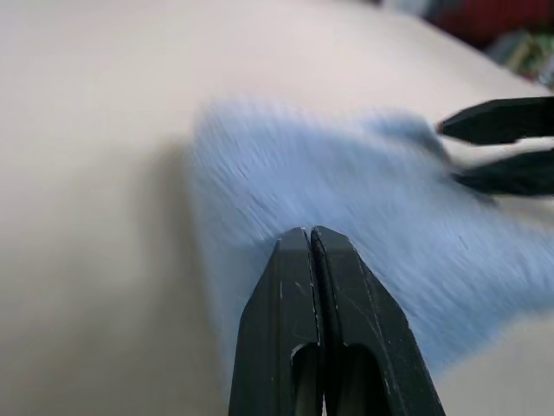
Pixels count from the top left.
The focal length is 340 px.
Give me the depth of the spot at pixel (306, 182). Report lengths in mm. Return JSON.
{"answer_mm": 122}
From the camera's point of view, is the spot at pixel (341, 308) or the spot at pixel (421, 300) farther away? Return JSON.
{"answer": "spot at pixel (421, 300)"}
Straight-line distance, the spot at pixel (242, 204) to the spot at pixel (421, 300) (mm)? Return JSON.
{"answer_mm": 60}
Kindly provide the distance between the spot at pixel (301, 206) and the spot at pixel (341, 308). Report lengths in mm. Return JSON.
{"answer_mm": 53}
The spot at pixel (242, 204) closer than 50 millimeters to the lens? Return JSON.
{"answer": false}
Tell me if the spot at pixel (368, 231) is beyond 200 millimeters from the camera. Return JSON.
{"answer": false}
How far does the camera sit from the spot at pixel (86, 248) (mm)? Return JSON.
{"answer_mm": 118}
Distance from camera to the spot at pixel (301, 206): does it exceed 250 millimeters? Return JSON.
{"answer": false}
